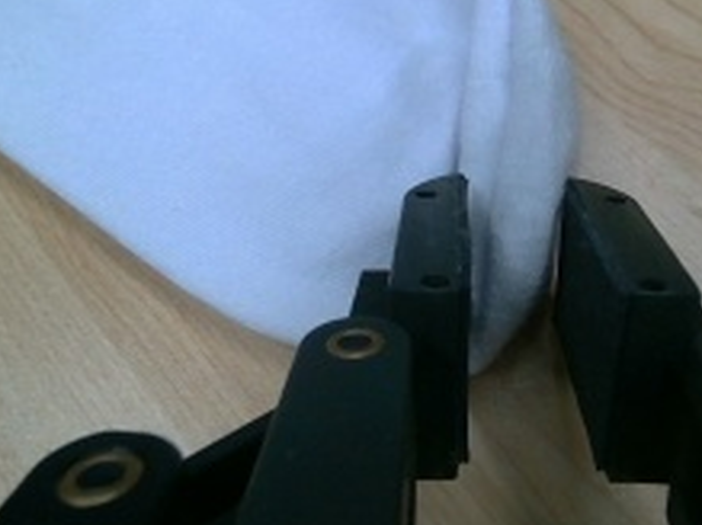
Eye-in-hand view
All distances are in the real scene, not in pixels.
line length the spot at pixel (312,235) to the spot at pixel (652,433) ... 5.8 cm
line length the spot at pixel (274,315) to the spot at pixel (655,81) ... 8.2 cm
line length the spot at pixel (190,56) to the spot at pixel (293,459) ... 10.1 cm
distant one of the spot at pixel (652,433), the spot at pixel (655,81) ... The spot at pixel (655,81)
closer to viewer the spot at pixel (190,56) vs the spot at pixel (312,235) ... The spot at pixel (312,235)
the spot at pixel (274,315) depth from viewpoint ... 10.4 cm
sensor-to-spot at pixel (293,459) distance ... 5.6 cm
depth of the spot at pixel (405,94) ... 11.9 cm
